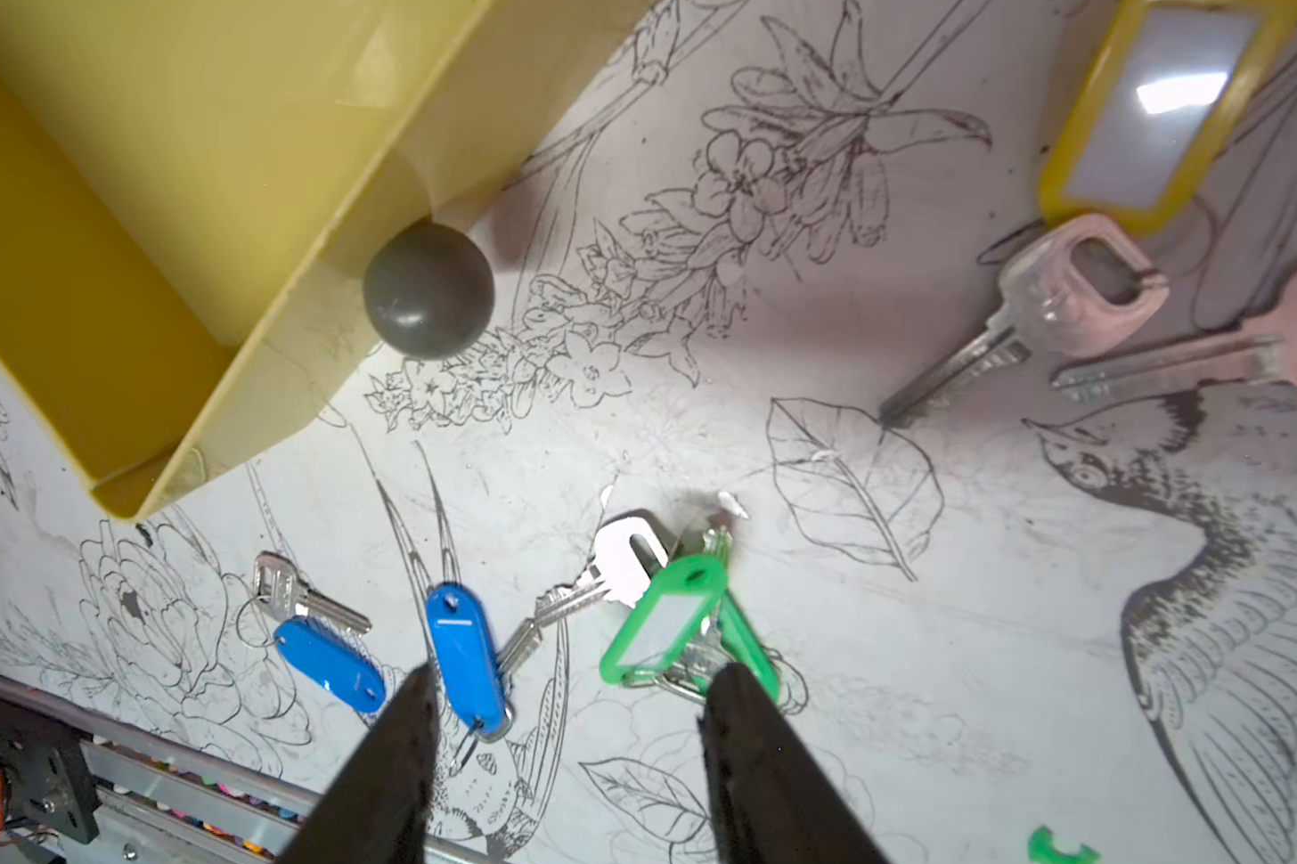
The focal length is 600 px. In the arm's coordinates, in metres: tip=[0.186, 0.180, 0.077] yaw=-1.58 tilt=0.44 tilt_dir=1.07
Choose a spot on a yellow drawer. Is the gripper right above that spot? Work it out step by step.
Yellow drawer: pixel (108, 112)
Going straight down, the gripper lands at: (684, 499)
Gap right in the image ≈ -0.188 m
Gap up in the image ≈ 0.094 m
Image right, in the arm's axes = (cos(yaw), sin(yaw)) = (cos(-1.58), sin(-1.58)) = (-0.009, -1.000)
Image up, in the arm's axes = (-sin(yaw), cos(yaw)) = (1.000, -0.009)
Move = gap right * image right + gap up * image up = -0.188 * (-0.009, -1.000) + 0.094 * (1.000, -0.009) = (0.096, 0.187) m
New position = tip + move = (0.186, 0.180) + (0.096, 0.187) = (0.282, 0.367) m
Length of the move = sqrt(0.096^2 + 0.187^2) = 0.210 m
Lined up (within 0.02 m)? 0.210 >= 0.02, so no
